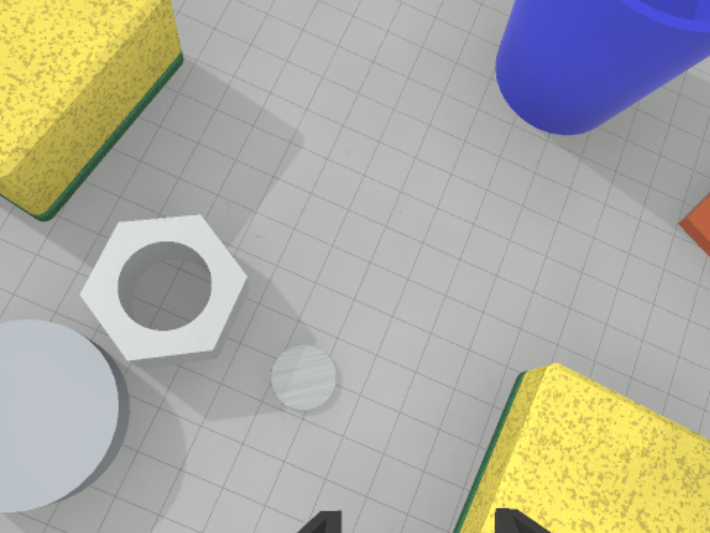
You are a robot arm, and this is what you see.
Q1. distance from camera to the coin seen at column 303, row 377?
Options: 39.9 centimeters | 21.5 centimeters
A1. 21.5 centimeters

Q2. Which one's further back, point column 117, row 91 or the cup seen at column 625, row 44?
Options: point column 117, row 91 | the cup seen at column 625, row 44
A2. point column 117, row 91

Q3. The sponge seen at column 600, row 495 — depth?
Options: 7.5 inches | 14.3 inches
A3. 7.5 inches

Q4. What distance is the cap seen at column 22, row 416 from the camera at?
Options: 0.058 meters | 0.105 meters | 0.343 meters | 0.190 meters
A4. 0.190 meters

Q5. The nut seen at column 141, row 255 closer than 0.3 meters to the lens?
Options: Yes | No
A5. Yes

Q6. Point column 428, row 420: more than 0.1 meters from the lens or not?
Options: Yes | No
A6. Yes

